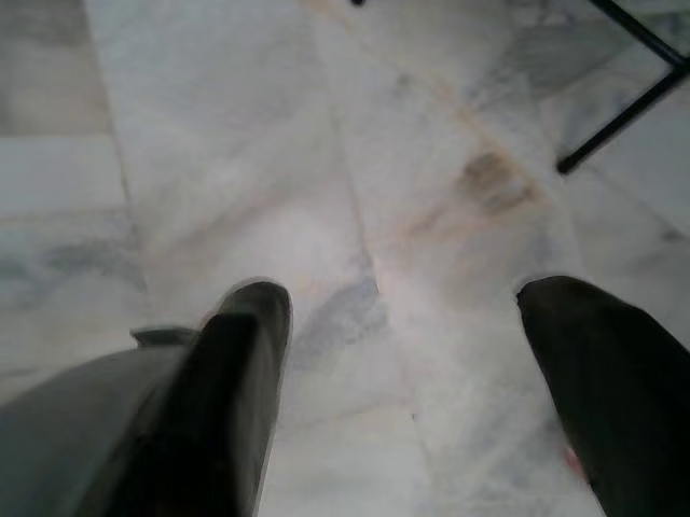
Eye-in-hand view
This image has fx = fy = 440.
From the viewpoint of this photo, pixel (54, 254) is 60.3 centimetres away.
By my estimate, pixel (446, 162) is 63.0 centimetres from the camera.
Pixel (354, 67) lies at roughly 63.4 centimetres from the camera.
From the viewpoint of this photo, pixel (116, 329) is 59.9 centimetres away.
By my estimate, pixel (452, 193) is 62.6 centimetres from the camera.
